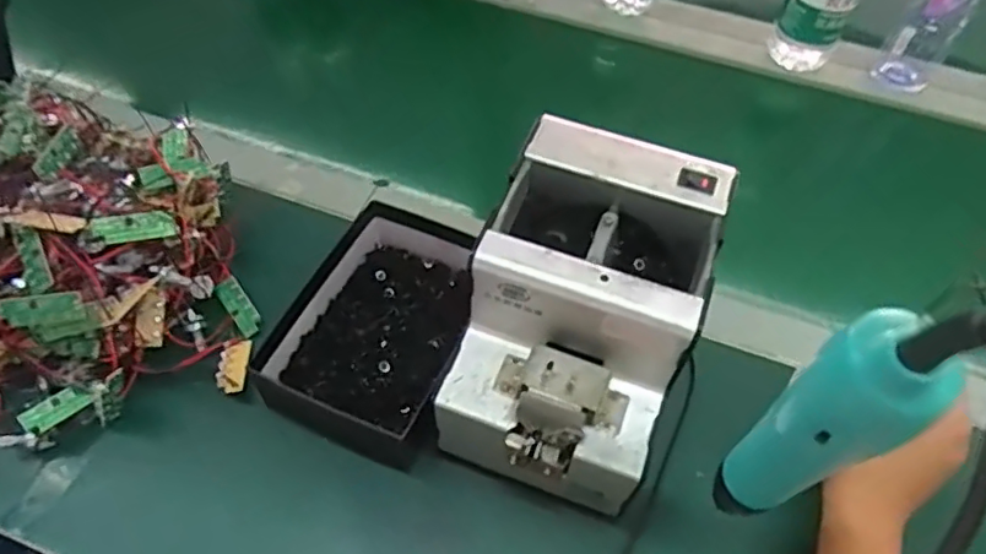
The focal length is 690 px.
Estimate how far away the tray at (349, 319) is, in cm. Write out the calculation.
Edge pixels: (415, 213), (326, 436)
Physical size: about 16.9 cm
Size in the image = sqrt((415 - 326)^2 + (436 - 213)^2) = 240 px
Distance = focal length * physical size / size in the image = 690 * 16.9 / 240 = 48.6 cm
